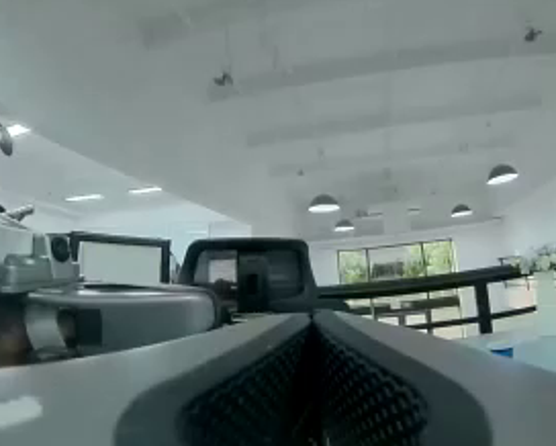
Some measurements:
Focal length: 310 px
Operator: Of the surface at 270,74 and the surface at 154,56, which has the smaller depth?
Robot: The surface at 154,56, I think.
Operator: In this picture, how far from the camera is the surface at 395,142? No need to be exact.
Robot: Maybe 5.9 m.
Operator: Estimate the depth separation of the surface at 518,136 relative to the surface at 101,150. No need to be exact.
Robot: Around 2.0 m deeper.
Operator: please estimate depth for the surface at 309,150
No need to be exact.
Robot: 6.1 m or so.
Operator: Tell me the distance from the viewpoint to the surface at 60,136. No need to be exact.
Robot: I'd estimate 2.8 m.
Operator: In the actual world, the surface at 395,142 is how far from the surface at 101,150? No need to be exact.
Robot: The distance is about 5.2 m.
